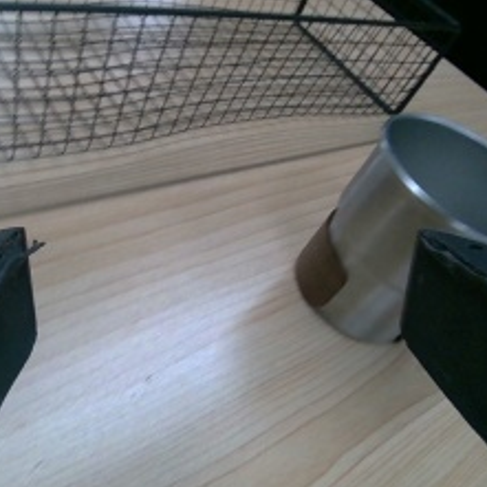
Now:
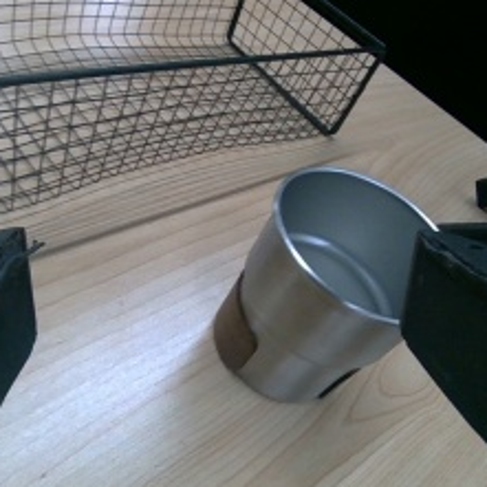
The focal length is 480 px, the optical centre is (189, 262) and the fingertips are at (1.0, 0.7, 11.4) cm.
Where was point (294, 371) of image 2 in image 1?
[381, 303]
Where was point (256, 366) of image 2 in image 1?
[342, 301]
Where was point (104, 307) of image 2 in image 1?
[195, 241]
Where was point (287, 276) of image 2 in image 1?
[394, 204]
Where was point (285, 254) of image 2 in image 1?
[394, 183]
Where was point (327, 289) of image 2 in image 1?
[436, 211]
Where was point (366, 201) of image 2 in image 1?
[462, 153]
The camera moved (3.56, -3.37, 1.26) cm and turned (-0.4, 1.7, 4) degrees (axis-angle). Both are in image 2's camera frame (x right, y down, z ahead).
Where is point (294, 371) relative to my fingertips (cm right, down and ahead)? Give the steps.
Same point in image 1: (381, 303)
Lens distortion: small
Corrected for the turn = (381, 303) rotated by (0.4, -1.7, -4) degrees = (367, 286)
Disparity in y = 286 - 371 = -85 px
Pixels from centre = 286 - 262 = 24 px
Depth = (focal length · move down - pixels from centre · move ahead) / disparity = (480 · (-3.37) - 24 · 1.26) / (-85) = (-1617.6 - 30.24) / (-85) = -1647.84 / (-85) = 19.4 cm
Right of the camera = (x - centre x) · depth / focal length = (294 - 189) · 19.4 / 480 = 4.2 cm
Down from the camera = (y - centre y) · depth / focal length = (371 - 262) · 19.4 / 480 = 4.4 cm
From the fingertips = (right, down, depth) - fingertips = (4.2, 4.4, 19.4) - (1.0, 0.7, 11.4) = (3.2, 3.7, 8.0) cm
Between the fingers? no
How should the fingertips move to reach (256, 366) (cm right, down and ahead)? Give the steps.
Same point in image 1: (342, 301)
Lens distortion: small
Corrected for the turn = (342, 301) rotated by (0.4, -1.7, -4) degrees = (329, 287)
Disparity in y = 287 - 366 = -79 px
Pixels from centre = 287 - 262 = 25 px
Depth = (focal length · move down - pixels from centre · move ahead) / disparity = (480 · (-3.37) - 25 · 1.26) / (-79) = (-1617.6 - 31.5) / (-79) = -1649.1 / (-79) = 20.9 cm
Right of the camera = (x - centre x) · depth / focal length = (256 - 189) · 20.9 / 480 = 2.9 cm
Down from the camera = (y - centre y) · depth / focal length = (366 - 262) · 20.9 / 480 = 4.5 cm
From the fingertips = (right, down, depth) - fingertips = (2.9, 4.5, 20.9) - (1.0, 0.7, 11.4) = (1.9, 3.8, 9.5) cm
Between the fingers? no
